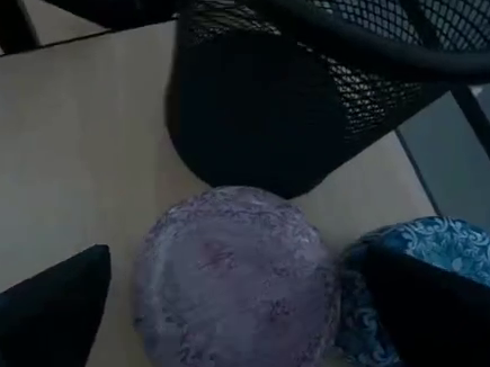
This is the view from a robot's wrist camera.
Input: What's the sideways correction so the jaws line up with the board seen at (8, 160) in mm? Number only. Positive means right.
Output: -85
Input: Relative to where the hand is now, is the blue patterned disc seen at (469, 252) left or right?
Output: right
Input: My camera shows the board seen at (8, 160); should I move up or down in this frame to point straight at it?
Output: up
